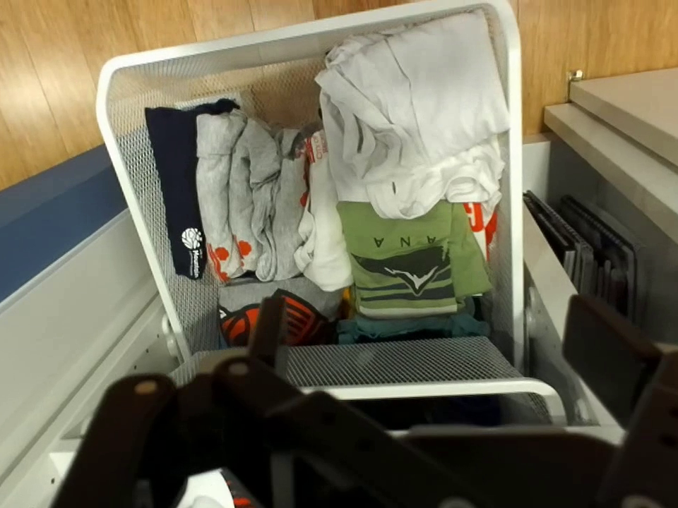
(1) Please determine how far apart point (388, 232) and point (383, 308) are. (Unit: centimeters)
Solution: 10.0
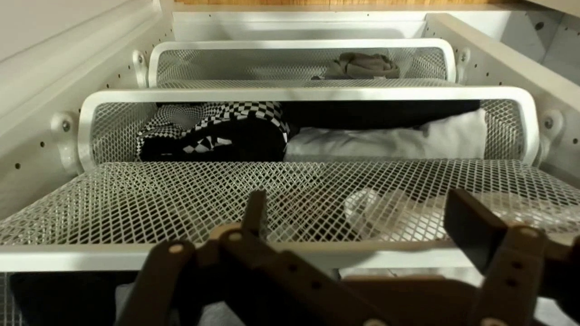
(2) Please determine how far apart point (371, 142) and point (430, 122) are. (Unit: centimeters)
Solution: 6.5
